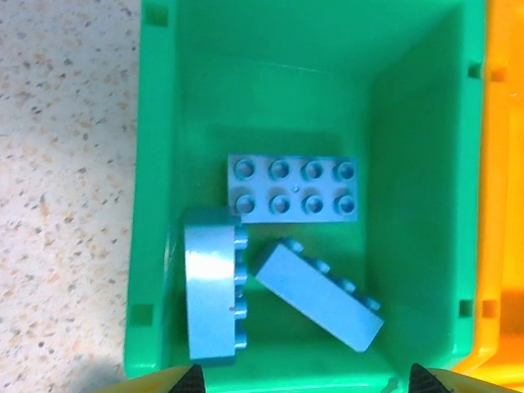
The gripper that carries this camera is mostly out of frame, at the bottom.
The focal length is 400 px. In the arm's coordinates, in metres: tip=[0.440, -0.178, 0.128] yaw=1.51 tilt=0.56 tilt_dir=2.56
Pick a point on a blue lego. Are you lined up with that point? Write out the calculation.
Blue lego: at (300, 279)
Where the gripper would land: (242, 312)
Gap right in the image ≈ 0.022 m
Gap up in the image ≈ 0.018 m
Image right, in the arm's axes = (cos(yaw), sin(yaw)) = (cos(1.51), sin(1.51)) = (0.061, 0.998)
Image up, in the arm's axes = (-sin(yaw), cos(yaw)) = (-0.998, 0.061)
Move = gap right · image right + gap up · image up = 0.022 · (0.061, 0.998) + 0.018 · (-0.998, 0.061) = (-0.017, 0.023) m
Goal = tip + move = (0.440, -0.178) + (-0.017, 0.023) = (0.423, -0.155) m
Length of the move = √((-0.017)² + 0.023²) = 0.029 m
Lined up (within 0.02 m)? 0.029 ≥ 0.02, so no
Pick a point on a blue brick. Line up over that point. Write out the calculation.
Blue brick: at (215, 233)
Where the gripper would land: (242, 312)
Gap right in the image ≈ -0.016 m
Gap up in the image ≈ 0.038 m
Image right, in the arm's axes = (cos(yaw), sin(yaw)) = (cos(1.51), sin(1.51)) = (0.061, 0.998)
Image up, in the arm's axes = (-sin(yaw), cos(yaw)) = (-0.998, 0.061)
Move = gap right · image right + gap up · image up = -0.016 · (0.061, 0.998) + 0.038 · (-0.998, 0.061) = (-0.039, -0.014) m
Goal = tip + move = (0.440, -0.178) + (-0.039, -0.014) = (0.401, -0.192) m
Length of the move = √((-0.039)² + (-0.014)²) = 0.041 m
Lined up to begin with (within 0.02 m)? 0.041 ≥ 0.02, so no
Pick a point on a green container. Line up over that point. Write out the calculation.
Green container: at (373, 81)
Where the gripper would land: (242, 312)
Gap right in the image ≈ 0.068 m
Gap up in the image ≈ 0.121 m
Image right, in the arm's axes = (cos(yaw), sin(yaw)) = (cos(1.51), sin(1.51)) = (0.061, 0.998)
Image up, in the arm's axes = (-sin(yaw), cos(yaw)) = (-0.998, 0.061)
Move = gap right · image right + gap up · image up = 0.068 · (0.061, 0.998) + 0.121 · (-0.998, 0.061) = (-0.117, 0.075) m
Goal = tip + move = (0.440, -0.178) + (-0.117, 0.075) = (0.323, -0.103) m
Length of the move = √((-0.117)² + 0.075²) = 0.139 m
Lined up to begin with (within 0.02 m)? 0.139 ≥ 0.02, so no
